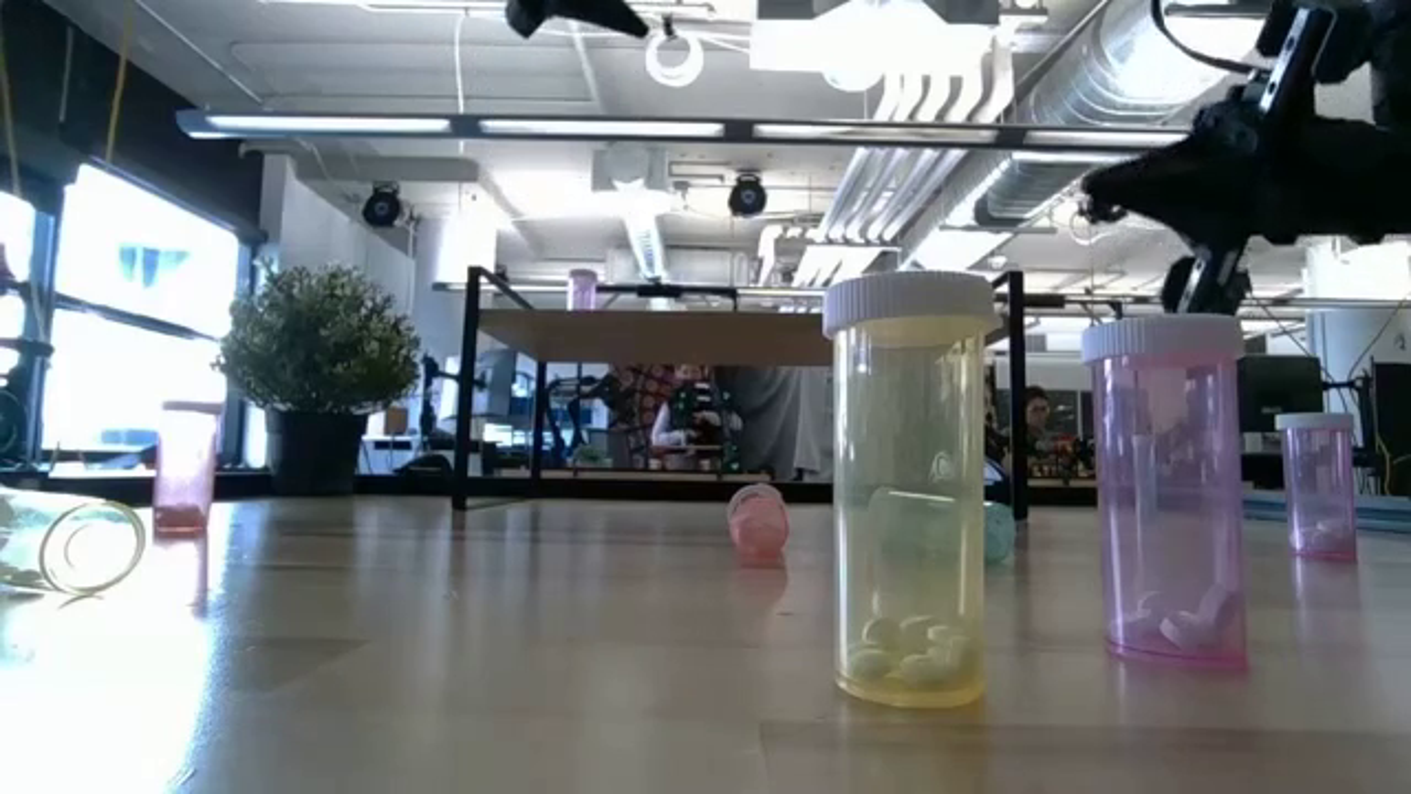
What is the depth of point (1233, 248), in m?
0.411
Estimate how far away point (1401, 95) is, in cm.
39.1
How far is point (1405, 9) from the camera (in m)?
0.387
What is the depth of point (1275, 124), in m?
0.368
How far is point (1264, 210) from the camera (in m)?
0.407
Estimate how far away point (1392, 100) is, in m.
0.396
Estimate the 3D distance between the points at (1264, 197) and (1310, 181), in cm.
2.1
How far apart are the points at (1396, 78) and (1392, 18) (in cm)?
3.5
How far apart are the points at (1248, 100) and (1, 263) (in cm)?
72.5
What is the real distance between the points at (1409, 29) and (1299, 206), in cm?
11.8
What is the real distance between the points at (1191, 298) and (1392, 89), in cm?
14.0
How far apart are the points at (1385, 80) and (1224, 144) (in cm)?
10.3
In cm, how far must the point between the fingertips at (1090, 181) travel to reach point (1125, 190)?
1.9
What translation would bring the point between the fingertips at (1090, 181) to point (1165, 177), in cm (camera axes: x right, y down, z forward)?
2.8, 0.4, -2.2
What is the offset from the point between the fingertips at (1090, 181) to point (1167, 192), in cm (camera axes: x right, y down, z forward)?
3.9, 0.8, -0.8
